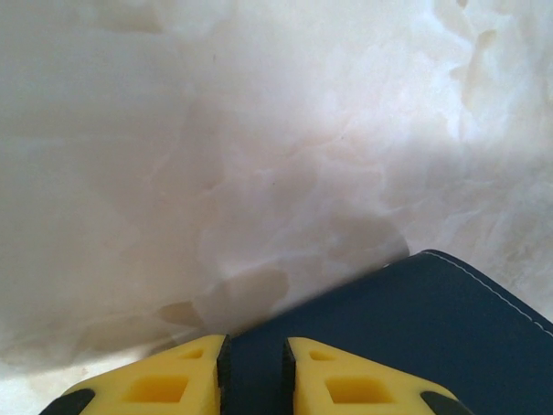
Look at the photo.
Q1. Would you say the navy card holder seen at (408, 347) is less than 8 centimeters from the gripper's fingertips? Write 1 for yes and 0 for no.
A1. 1

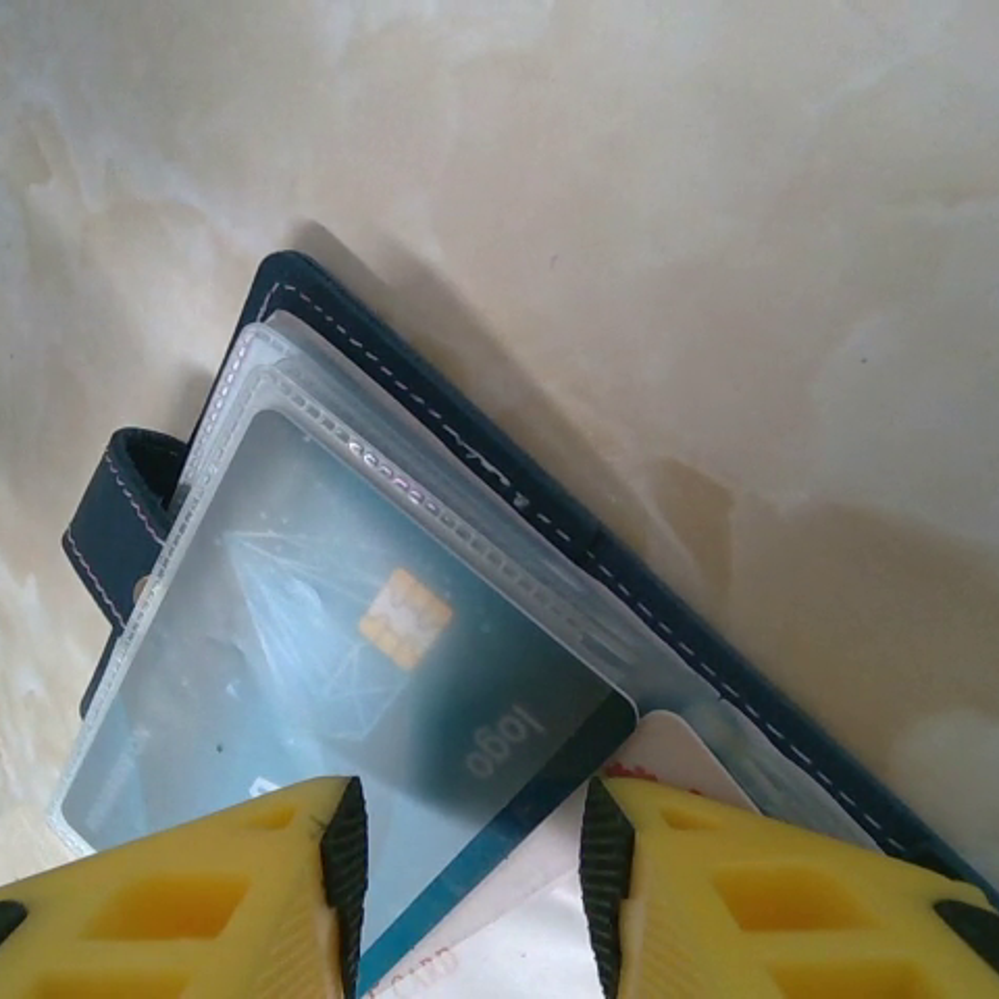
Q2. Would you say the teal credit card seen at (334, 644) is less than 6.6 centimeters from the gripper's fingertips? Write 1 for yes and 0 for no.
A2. 1

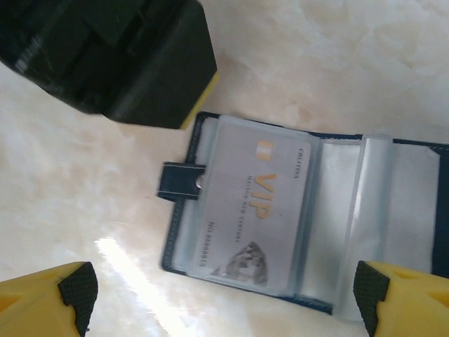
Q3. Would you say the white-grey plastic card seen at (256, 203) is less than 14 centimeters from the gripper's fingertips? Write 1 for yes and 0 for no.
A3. 1

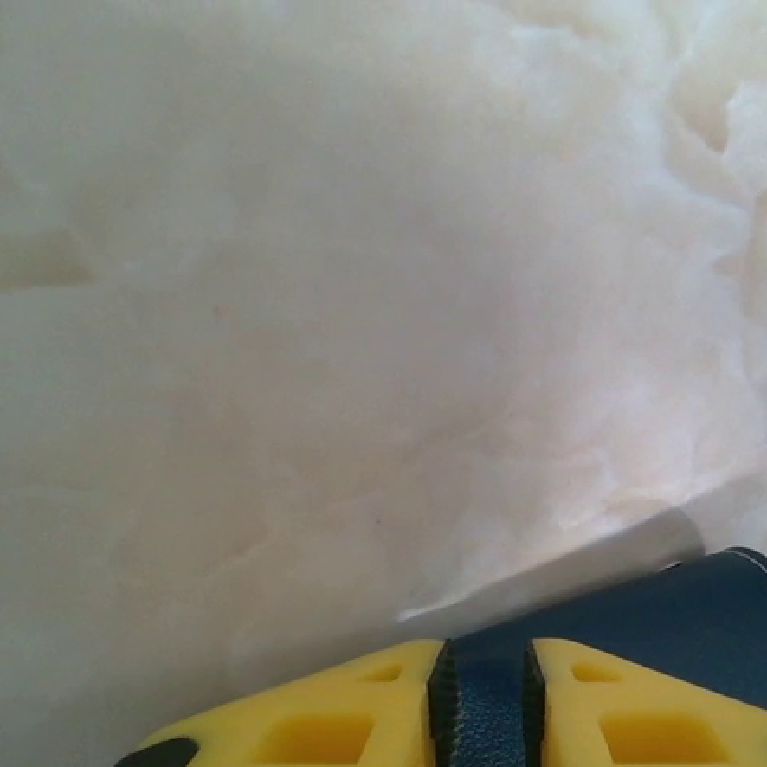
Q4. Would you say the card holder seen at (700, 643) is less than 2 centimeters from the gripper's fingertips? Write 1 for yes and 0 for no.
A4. 0

